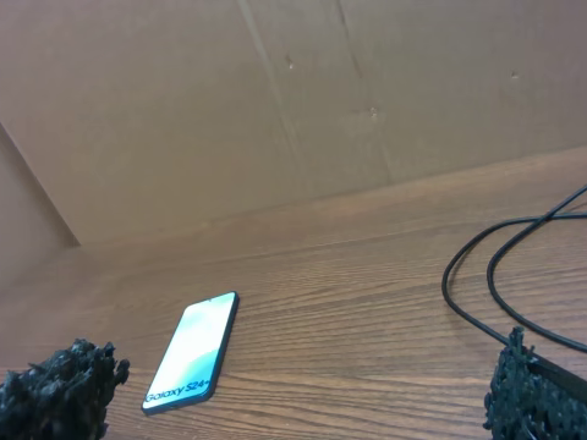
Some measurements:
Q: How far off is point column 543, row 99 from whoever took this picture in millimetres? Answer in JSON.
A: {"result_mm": 503}
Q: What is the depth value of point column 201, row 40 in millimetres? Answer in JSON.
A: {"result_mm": 638}
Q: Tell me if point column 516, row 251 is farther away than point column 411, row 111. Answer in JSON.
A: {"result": false}
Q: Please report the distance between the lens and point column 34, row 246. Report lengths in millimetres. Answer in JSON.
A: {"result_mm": 1017}
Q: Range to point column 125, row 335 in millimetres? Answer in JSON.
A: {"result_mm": 533}
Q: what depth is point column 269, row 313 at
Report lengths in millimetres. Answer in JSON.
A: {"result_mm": 451}
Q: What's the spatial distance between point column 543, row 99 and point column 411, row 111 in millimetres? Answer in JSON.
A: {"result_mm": 169}
